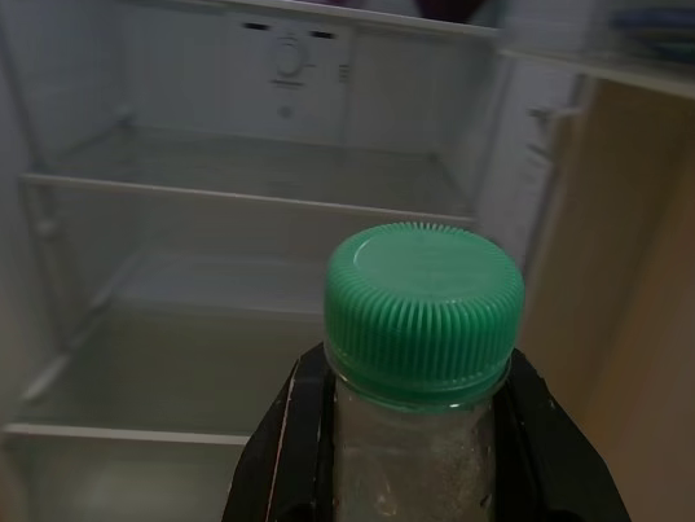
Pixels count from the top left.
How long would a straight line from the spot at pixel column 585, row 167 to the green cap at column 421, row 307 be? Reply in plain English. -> From the spot at pixel column 585, row 167 to the green cap at column 421, row 307 it is 10.1 in.
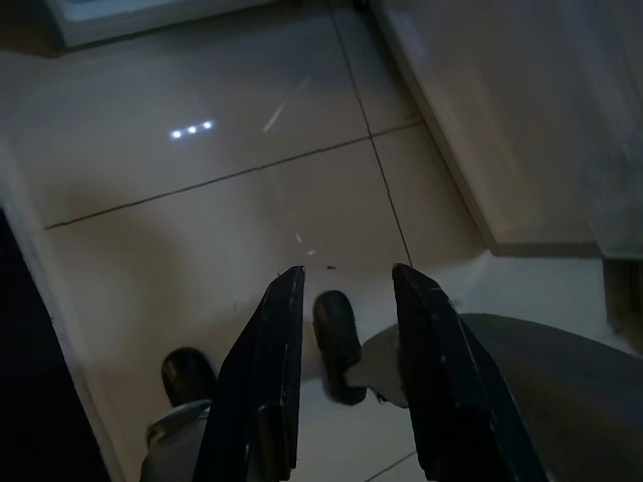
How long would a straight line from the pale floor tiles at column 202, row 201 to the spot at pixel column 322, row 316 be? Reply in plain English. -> From the pale floor tiles at column 202, row 201 to the spot at pixel column 322, row 316 it is 10.8 in.
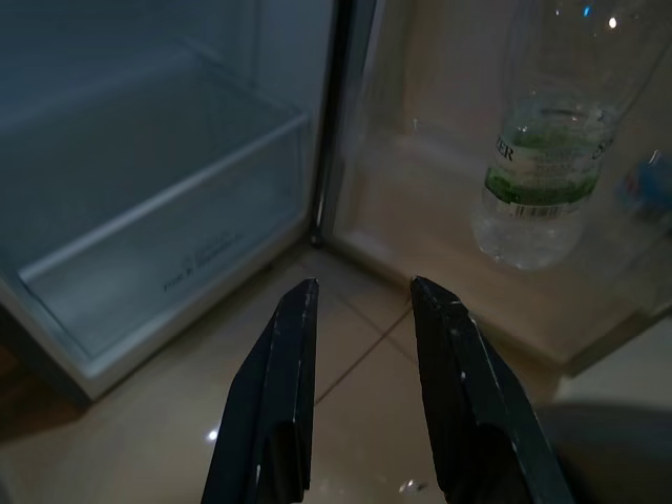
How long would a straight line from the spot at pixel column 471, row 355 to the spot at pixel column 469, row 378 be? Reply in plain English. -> From the spot at pixel column 471, row 355 to the spot at pixel column 469, row 378 it is 0.2 in.
